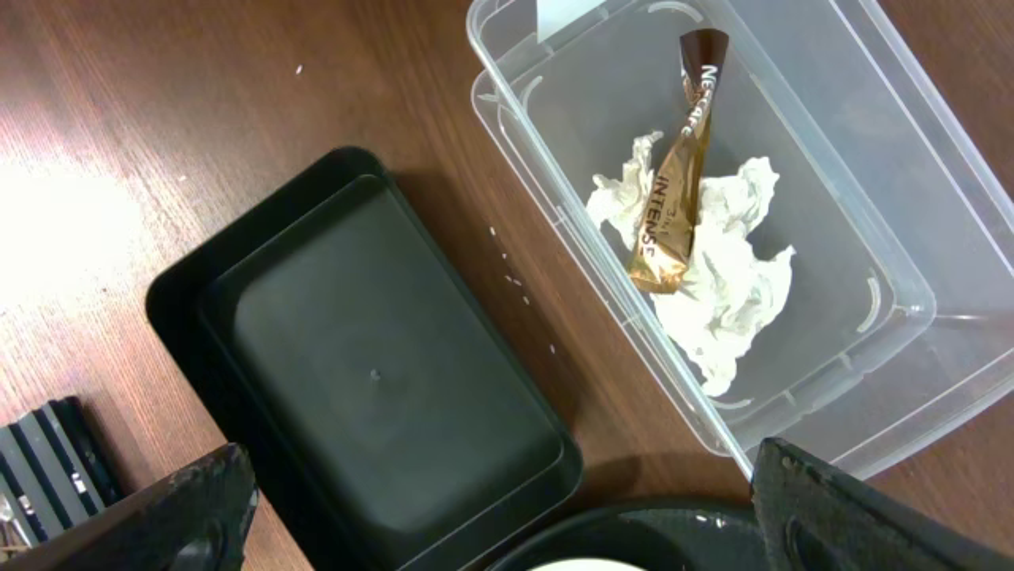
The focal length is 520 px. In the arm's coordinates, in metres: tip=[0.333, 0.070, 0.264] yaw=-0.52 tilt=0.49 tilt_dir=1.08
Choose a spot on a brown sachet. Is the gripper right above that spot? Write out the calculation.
Brown sachet: at (656, 268)
Spot straight below the gripper: (513, 349)
Error right in the image ≈ 0.093 m
Error up in the image ≈ 0.055 m
Image right, in the arm's axes = (cos(yaw), sin(yaw)) = (cos(-0.52), sin(-0.52)) = (0.868, -0.497)
Image up, in the arm's axes = (-sin(yaw), cos(yaw)) = (0.497, 0.868)
Move = error right · image right + error up · image up = 0.093 · (0.868, -0.497) + 0.055 · (0.497, 0.868) = (0.108, 0.002) m
Target = tip + move = (0.333, 0.070) + (0.108, 0.002) = (0.441, 0.072) m
Distance to move = √(0.108² + 0.002²) = 0.108 m
Lined up (within 0.02 m)? 0.108 ≥ 0.02, so no
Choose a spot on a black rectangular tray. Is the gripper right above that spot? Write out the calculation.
Black rectangular tray: at (354, 371)
Spot straight below the gripper: (513, 349)
Error right in the image ≈ -0.115 m
Error up in the image ≈ -0.017 m
Image right, in the arm's axes = (cos(yaw), sin(yaw)) = (cos(-0.52), sin(-0.52)) = (0.868, -0.497)
Image up, in the arm's axes = (-sin(yaw), cos(yaw)) = (0.497, 0.868)
Move = error right · image right + error up · image up = -0.115 · (0.868, -0.497) + (-0.017) · (0.497, 0.868) = (-0.108, 0.042) m
Target = tip + move = (0.333, 0.070) + (-0.108, 0.042) = (0.225, 0.112) m
Distance to move = √((-0.108)² + 0.042²) = 0.116 m
Lined up (within 0.02 m)? 0.116 ≥ 0.02, so no
